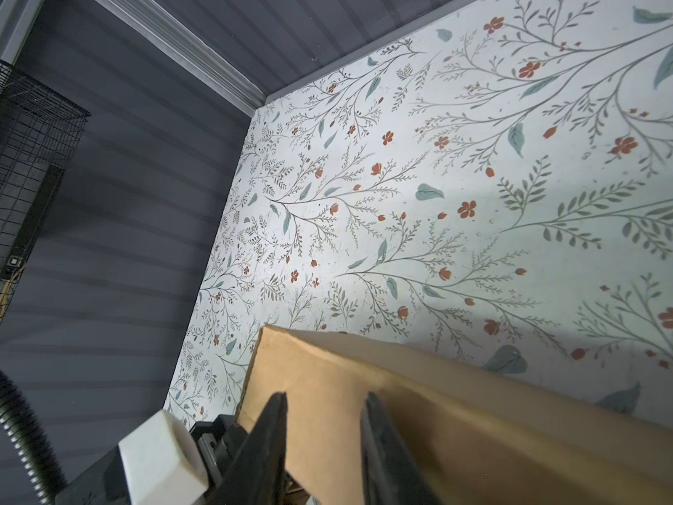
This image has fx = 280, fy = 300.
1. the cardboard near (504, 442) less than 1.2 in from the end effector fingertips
no
